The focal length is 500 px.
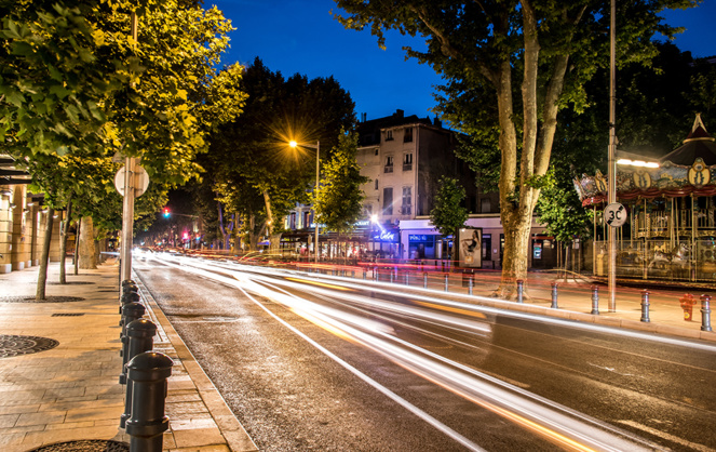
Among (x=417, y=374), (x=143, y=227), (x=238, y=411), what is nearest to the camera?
(x=238, y=411)

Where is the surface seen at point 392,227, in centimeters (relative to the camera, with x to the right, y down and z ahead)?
(373, 17, 5425)

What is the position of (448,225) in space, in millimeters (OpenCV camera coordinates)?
(7068, -42, 39188)

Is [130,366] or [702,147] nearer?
[130,366]

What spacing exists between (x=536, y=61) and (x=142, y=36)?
43.0 ft

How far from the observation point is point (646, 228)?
965 inches

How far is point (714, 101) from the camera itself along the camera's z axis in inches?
1068

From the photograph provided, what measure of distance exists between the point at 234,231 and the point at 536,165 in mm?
46974

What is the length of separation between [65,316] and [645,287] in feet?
78.0

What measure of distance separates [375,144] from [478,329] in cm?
4802

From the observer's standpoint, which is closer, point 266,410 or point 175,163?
point 266,410

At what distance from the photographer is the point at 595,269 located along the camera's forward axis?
26125mm

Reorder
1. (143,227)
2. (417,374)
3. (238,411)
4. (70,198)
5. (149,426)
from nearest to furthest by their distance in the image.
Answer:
(149,426) → (238,411) → (417,374) → (70,198) → (143,227)

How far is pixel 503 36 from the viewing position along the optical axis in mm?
17719

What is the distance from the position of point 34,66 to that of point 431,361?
6527mm

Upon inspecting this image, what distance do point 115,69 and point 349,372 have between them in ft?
16.2

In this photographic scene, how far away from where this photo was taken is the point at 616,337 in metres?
11.5

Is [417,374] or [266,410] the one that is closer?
[266,410]

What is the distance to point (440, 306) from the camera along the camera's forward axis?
55.0 ft

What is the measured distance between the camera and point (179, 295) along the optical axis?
18.7 metres

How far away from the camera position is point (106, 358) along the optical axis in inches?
291

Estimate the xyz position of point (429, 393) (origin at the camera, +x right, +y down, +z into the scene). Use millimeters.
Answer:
(901, 2110, 6359)

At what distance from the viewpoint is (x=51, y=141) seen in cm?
495
